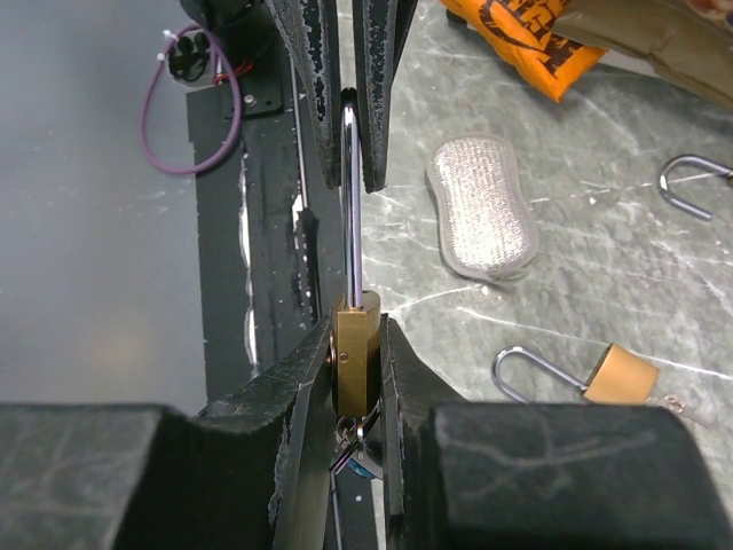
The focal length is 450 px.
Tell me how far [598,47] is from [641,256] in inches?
8.16

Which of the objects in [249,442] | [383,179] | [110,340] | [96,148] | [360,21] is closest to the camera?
[249,442]

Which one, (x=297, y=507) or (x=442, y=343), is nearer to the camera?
(x=297, y=507)

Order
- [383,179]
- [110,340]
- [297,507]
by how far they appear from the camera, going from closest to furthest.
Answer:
[297,507]
[383,179]
[110,340]

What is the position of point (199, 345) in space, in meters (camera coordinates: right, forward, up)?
(-0.180, 0.461, -0.075)

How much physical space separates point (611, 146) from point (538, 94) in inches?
3.67

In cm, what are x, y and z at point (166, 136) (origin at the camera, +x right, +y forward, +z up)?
(-24.2, 52.0, 15.7)

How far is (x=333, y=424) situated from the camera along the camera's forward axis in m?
0.115

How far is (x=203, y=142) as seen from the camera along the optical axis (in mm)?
511

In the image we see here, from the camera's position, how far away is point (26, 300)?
0.495m

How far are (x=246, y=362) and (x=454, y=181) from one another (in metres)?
0.276

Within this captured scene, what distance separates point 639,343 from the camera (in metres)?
0.418

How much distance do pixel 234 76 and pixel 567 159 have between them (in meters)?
0.380

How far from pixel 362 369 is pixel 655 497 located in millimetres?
83

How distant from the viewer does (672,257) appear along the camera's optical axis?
16.97 inches

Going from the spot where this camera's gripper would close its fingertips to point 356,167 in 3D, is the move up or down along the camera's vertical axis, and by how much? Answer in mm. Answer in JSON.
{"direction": "up", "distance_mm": 43}

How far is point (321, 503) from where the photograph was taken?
98mm

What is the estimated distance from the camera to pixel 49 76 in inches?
22.03

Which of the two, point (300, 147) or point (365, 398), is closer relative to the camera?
point (365, 398)

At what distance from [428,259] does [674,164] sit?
262 mm

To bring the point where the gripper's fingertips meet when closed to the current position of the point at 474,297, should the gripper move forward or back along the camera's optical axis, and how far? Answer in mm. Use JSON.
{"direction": "forward", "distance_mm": 294}

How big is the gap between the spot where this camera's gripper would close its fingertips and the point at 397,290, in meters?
0.306

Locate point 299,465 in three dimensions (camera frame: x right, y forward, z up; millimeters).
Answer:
(-12, 71, -31)

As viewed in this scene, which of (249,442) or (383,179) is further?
(383,179)

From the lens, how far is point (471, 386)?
0.426m

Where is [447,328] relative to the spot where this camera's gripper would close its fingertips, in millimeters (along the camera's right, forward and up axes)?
(76, 291, -36)

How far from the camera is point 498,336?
433 mm
